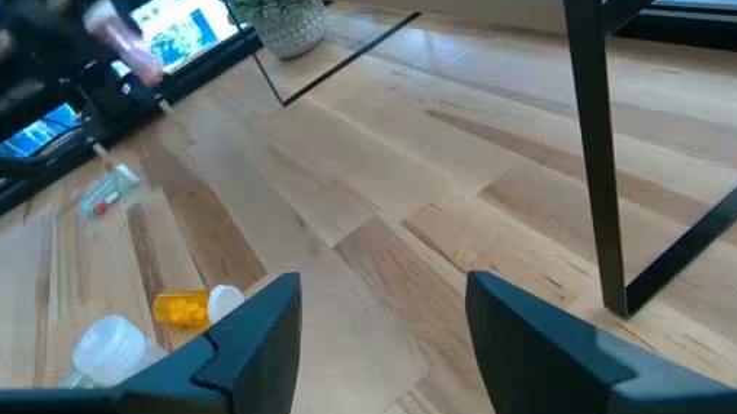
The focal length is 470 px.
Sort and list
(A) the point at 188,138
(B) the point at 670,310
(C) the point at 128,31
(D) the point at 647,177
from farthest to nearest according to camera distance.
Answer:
1. (A) the point at 188,138
2. (C) the point at 128,31
3. (D) the point at 647,177
4. (B) the point at 670,310

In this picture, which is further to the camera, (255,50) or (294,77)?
(255,50)

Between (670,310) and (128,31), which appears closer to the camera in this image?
(670,310)

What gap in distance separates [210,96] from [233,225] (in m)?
0.315

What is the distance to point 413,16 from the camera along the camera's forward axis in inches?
21.62

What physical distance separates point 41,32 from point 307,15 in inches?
11.54

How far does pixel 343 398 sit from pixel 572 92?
0.846ft

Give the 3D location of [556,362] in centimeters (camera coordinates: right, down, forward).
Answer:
(2.8, 2.3, 7.1)

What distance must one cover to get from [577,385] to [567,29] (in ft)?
0.333

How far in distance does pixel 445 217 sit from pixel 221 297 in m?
0.147

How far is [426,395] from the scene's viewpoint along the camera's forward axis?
0.218 metres

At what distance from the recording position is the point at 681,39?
340mm

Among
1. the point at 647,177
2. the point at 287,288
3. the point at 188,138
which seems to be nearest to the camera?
the point at 287,288

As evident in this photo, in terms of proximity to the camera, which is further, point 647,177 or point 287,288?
point 647,177

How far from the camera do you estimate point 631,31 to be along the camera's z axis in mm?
366

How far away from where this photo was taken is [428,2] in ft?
0.592

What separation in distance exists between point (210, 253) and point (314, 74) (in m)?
0.267

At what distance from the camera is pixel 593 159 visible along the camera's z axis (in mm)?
157

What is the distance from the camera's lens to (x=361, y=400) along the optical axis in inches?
8.94

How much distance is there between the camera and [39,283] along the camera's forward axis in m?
0.432

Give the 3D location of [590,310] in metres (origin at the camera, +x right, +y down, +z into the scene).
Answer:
(0.102, 0.048, 0.220)

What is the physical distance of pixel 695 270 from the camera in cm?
21.6

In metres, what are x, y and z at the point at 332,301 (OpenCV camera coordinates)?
(-0.022, 0.056, 0.280)
